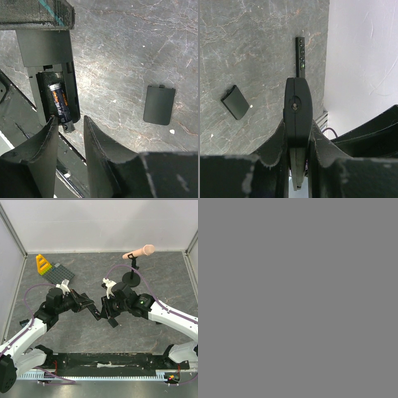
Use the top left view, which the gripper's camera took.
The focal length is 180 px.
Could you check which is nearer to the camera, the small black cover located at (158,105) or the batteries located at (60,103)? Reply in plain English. Of the small black cover located at (158,105) and the batteries located at (60,103), the camera is closer to the batteries.
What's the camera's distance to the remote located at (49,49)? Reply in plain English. The depth of the remote located at (49,49) is 12.7 cm.
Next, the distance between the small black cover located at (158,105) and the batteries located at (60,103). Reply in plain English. The small black cover located at (158,105) and the batteries located at (60,103) sit about 18.6 cm from each other.
